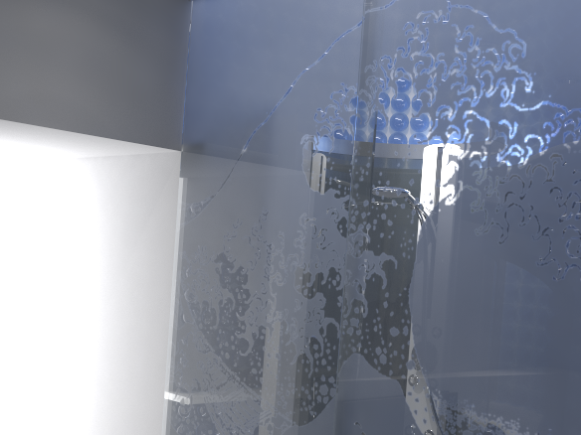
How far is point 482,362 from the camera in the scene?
9.25ft

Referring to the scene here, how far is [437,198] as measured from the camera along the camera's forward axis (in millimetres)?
2991

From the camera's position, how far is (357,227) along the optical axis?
3.21 metres

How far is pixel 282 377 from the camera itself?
11.3 feet

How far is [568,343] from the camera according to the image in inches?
104

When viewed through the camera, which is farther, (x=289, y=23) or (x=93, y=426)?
(x=93, y=426)

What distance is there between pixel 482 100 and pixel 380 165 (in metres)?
0.44

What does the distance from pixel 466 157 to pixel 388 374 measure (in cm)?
79

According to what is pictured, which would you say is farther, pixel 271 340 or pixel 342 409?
pixel 271 340

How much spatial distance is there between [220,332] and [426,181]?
1181 millimetres

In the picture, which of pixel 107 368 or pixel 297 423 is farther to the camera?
pixel 107 368

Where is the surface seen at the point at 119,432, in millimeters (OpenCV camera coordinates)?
(-825, 1043, 4177)

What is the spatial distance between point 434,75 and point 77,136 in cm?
154

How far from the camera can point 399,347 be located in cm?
304

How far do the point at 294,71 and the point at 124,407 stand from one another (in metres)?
1.81

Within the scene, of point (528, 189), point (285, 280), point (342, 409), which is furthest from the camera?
point (285, 280)

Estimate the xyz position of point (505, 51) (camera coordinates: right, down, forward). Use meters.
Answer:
(0.67, -0.52, 2.87)

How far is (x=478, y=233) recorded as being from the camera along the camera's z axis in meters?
2.87

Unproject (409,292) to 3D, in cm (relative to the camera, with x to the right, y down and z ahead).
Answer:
(40, 26, 303)

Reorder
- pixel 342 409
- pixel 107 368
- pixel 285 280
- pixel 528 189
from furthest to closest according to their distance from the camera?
pixel 107 368
pixel 285 280
pixel 342 409
pixel 528 189

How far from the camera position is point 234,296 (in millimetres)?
3666

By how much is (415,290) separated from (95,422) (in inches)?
81.4

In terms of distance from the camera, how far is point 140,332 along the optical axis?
412cm
